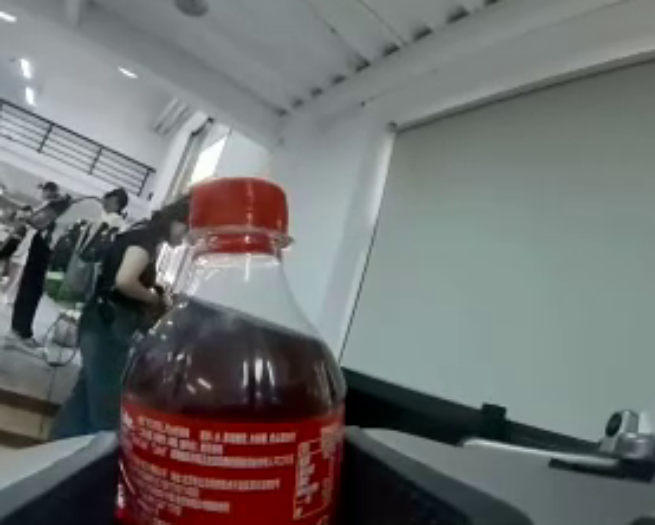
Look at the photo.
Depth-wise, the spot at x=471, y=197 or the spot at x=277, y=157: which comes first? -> the spot at x=471, y=197
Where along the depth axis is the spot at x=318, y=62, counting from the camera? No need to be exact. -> approximately 2.2 m
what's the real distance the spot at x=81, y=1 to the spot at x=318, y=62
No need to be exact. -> approximately 1.6 m
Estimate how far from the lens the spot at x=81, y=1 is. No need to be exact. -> approximately 1.6 m
